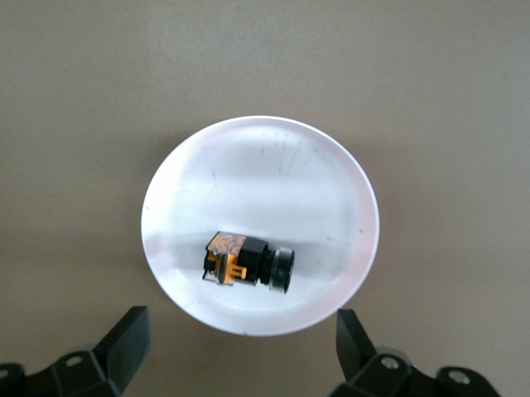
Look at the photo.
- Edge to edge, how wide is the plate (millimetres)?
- 185 millimeters.
